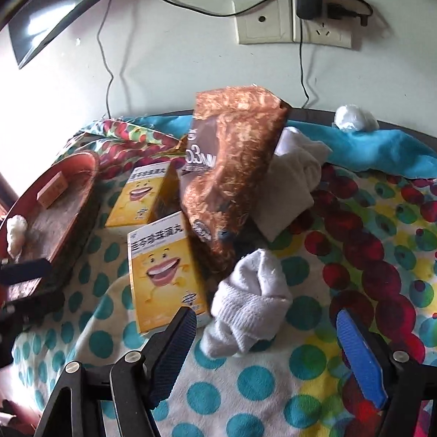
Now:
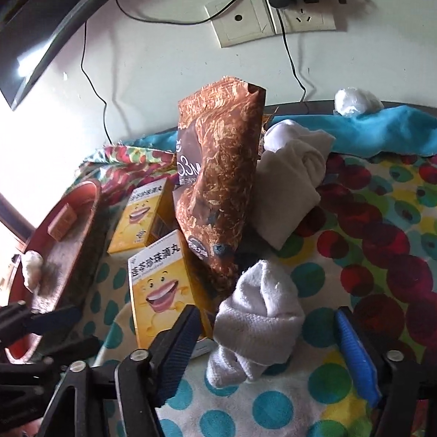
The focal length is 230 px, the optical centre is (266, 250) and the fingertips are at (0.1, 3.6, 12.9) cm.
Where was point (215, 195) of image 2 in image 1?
[231, 187]
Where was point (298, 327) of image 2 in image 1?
[286, 309]
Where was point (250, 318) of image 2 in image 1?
[249, 296]
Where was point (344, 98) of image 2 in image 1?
[345, 114]
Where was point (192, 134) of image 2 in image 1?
[211, 128]
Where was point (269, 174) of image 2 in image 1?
[273, 175]
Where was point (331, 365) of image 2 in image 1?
[309, 346]
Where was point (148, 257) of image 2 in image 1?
[150, 233]
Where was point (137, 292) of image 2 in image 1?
[137, 266]
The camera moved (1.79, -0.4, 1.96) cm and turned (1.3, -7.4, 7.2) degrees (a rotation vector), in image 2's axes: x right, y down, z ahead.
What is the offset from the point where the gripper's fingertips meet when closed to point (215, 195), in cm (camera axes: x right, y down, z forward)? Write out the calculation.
In image 1: (231, 187)
Lens distortion: small
Corrected for the turn = (231, 187) rotated by (-1.3, 7.4, -7.2) degrees = (254, 196)
Shift in x = 254 - 215 = 39 px
Pixels from centre = 254 - 266 = -12 px
Depth = (focal length * move right - pixels from centre * move ahead) / shift = (230 * 1.79 - (-12) * 1.96) / 39 = (411.7 - (-23.52)) / 39 = 435.22 / 39 = 11.2 cm
Right of the camera ≈ -2.6 cm
Down from the camera ≈ -2.8 cm
From the fingertips = (right, down, depth) - fingertips = (-2.6, -2.8, 11.2) - (0.1, 3.6, 12.9) = (-2.7, -6.4, -1.7) cm
Between the fingers? no
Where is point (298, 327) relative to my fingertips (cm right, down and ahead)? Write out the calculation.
In image 1: (286, 309)
Lens distortion: small
Corrected for the turn = (286, 309) rotated by (-1.3, 7.4, -7.2) degrees = (324, 311)
Shift in x = 324 - 298 = 26 px
Pixels from centre = 324 - 266 = 58 px
Depth = (focal length * move right - pixels from centre * move ahead) / shift = (230 * 1.79 - 58 * 1.96) / 26 = (411.7 - 113.68) / 26 = 298.02 / 26 = 11.5 cm
Right of the camera ≈ 1.7 cm
Down from the camera ≈ 4.1 cm
From the fingertips = (right, down, depth) - fingertips = (1.7, 4.1, 11.5) - (0.1, 3.6, 12.9) = (1.6, 0.5, -1.4) cm
Between the fingers? yes
